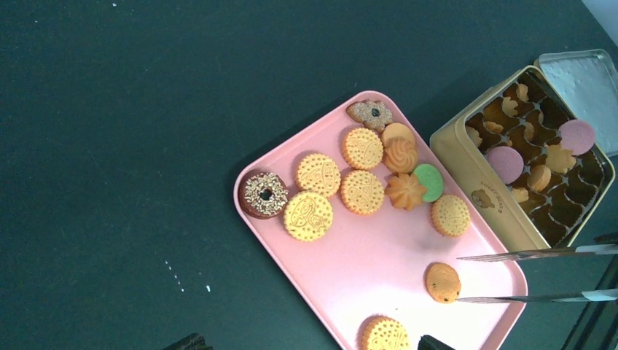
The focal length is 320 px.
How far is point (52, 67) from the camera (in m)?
0.277
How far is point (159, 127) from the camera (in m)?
0.292
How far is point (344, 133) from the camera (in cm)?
35.1
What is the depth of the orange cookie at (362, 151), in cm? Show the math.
Actual size ~ 4.7 cm
Endpoints: (362, 127), (362, 169)
Size in the image = 169 - 127 = 42 px
Distance from the camera = focal length * actual size / size in the image = 320 * 4.7 / 42 = 35.8 cm
